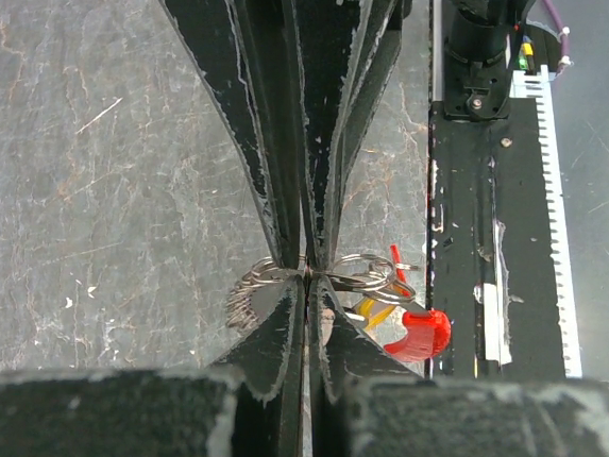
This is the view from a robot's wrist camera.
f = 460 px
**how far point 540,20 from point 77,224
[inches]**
Roughly 23.1 in.

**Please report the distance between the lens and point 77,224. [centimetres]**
Roughly 49.8 cm.

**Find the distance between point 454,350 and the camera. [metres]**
Roughly 0.404 m.

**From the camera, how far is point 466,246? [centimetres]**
Roughly 44.2 cm.

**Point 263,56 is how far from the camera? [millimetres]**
Roughly 99 mm.

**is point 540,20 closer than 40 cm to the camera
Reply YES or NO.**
NO.

